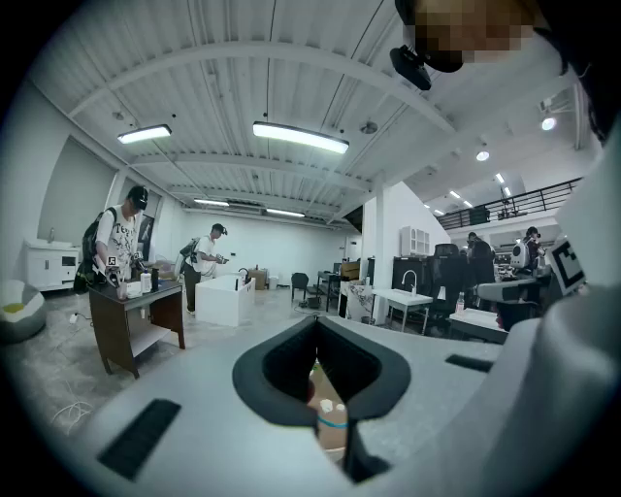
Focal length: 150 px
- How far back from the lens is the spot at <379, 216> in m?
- Approximately 2.41 m
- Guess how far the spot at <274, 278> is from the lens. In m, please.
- Approximately 4.86 m
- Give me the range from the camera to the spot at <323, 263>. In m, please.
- Approximately 5.46 m
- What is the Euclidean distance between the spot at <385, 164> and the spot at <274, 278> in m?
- Approximately 4.49 m
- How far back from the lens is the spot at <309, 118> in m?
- Approximately 1.51 m
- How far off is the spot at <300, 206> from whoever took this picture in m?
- Approximately 4.18 m
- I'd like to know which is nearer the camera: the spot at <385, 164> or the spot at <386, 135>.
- The spot at <386, 135>
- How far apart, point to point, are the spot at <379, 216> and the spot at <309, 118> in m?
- Approximately 1.88 m
